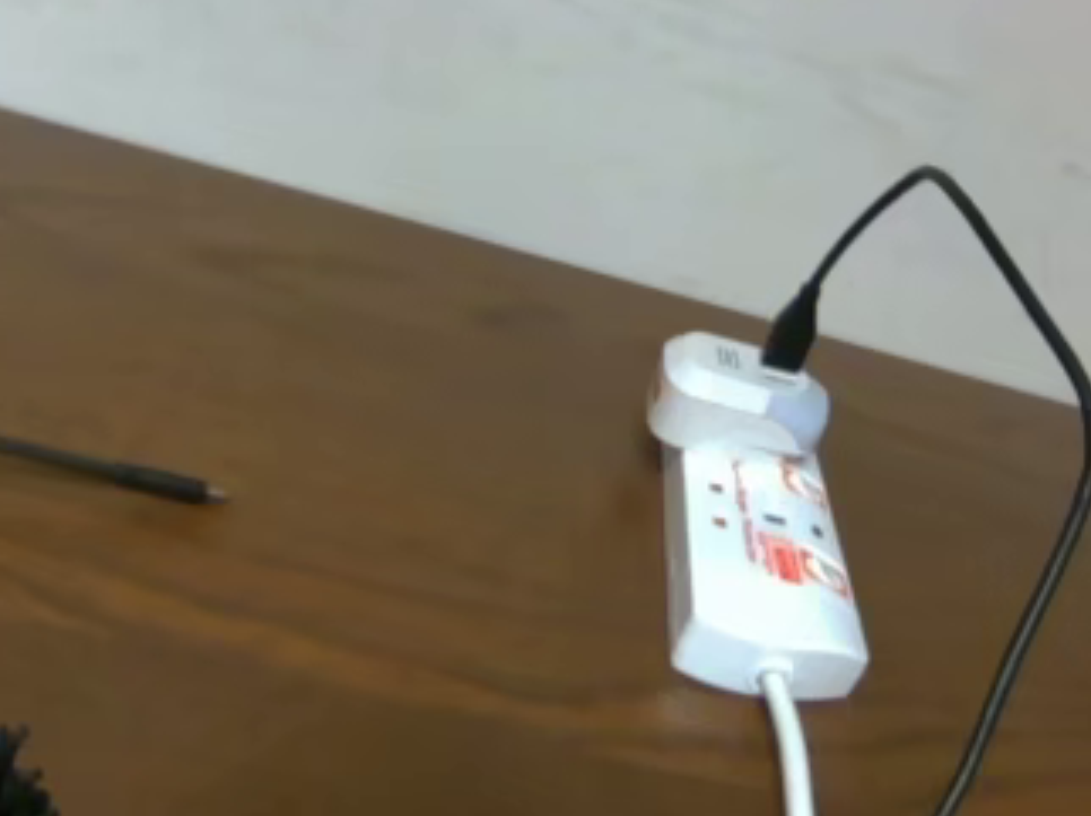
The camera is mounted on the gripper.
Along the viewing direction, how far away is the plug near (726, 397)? The plug near (726, 397) sits 43.2 cm from the camera.
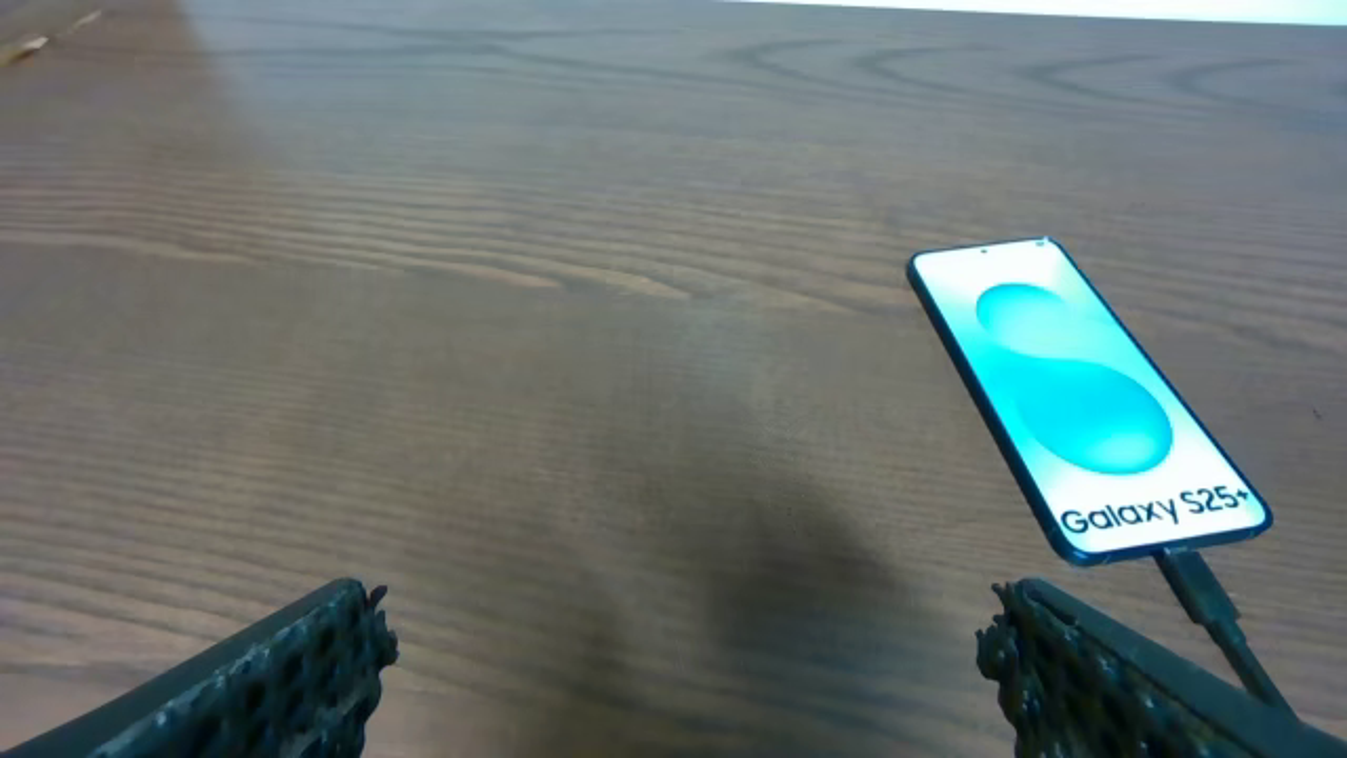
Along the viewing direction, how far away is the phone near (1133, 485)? The phone near (1133, 485) sits 23.9 cm from the camera.
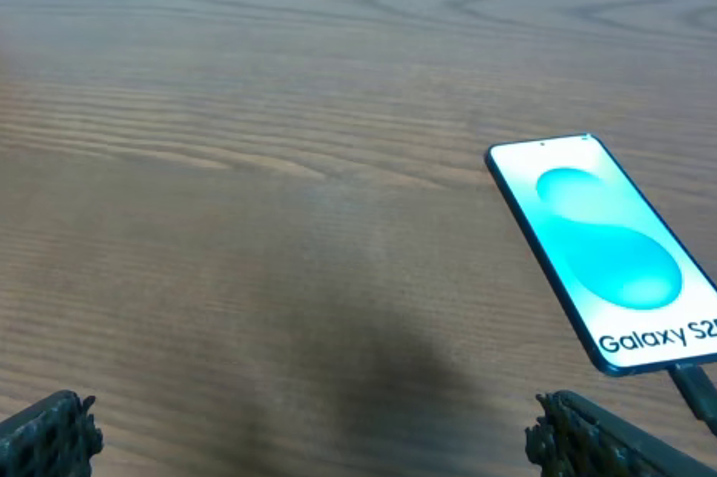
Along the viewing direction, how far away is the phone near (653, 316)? The phone near (653, 316) sits 23.5 cm from the camera.
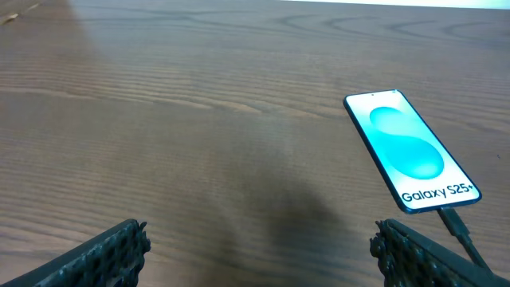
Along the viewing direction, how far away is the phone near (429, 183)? The phone near (429, 183) sits 23.8 cm from the camera.
